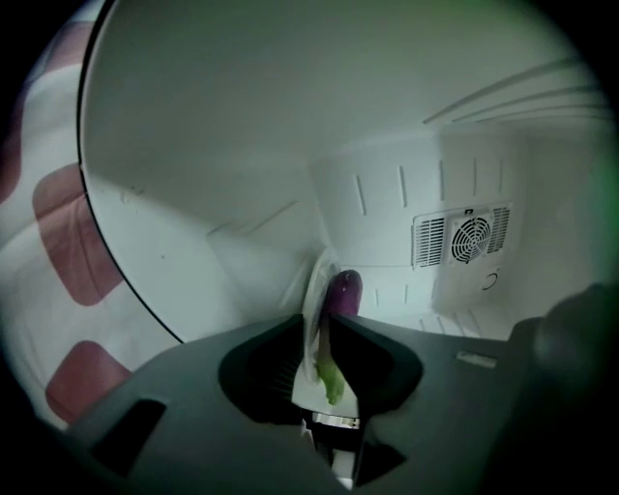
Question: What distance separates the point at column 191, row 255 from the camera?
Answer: Roughly 60 mm.

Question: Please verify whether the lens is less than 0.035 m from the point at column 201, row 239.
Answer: no

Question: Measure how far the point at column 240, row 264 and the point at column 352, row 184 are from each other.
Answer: Best guess: 182 mm.

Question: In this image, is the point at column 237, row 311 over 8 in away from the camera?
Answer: no

